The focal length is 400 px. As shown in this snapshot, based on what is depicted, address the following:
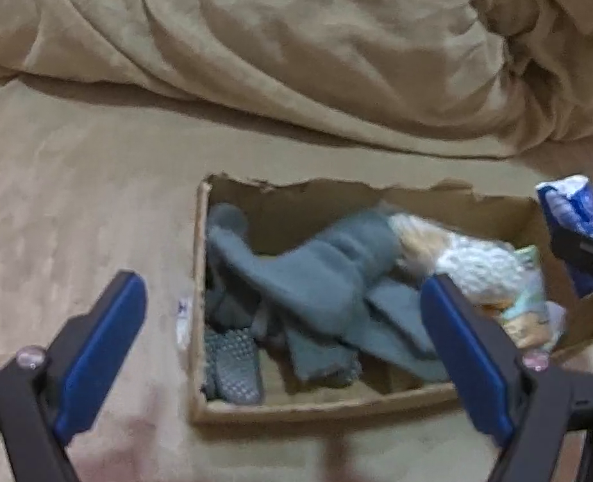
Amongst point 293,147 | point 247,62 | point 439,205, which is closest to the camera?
point 439,205

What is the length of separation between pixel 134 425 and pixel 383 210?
7.55 inches

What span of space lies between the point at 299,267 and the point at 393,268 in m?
0.06

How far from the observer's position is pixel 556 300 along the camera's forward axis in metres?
0.25

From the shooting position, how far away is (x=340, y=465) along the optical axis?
0.19m

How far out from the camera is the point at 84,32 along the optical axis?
27.3cm

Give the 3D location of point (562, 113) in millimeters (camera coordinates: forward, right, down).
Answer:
(432, 371, -156)

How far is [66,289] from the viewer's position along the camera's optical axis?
21.8cm

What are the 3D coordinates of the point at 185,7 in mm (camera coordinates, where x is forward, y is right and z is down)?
(279, -93, -193)

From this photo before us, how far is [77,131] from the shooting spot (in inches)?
11.71

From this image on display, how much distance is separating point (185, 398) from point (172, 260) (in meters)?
0.09

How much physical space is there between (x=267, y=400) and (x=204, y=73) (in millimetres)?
261

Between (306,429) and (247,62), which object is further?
(247,62)

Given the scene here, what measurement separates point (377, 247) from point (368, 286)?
2.5 centimetres

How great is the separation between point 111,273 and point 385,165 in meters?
0.26

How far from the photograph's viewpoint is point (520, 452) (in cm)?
5.6

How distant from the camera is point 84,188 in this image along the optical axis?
0.875 ft

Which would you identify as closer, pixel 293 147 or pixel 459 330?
pixel 459 330

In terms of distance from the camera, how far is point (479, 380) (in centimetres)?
8.3

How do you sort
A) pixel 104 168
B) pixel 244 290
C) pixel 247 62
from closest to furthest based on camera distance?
pixel 244 290
pixel 104 168
pixel 247 62

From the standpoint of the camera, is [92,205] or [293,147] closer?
[92,205]

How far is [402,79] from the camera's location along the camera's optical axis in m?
0.32

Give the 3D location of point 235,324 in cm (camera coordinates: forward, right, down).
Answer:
(20.2, -3.1, 4.4)
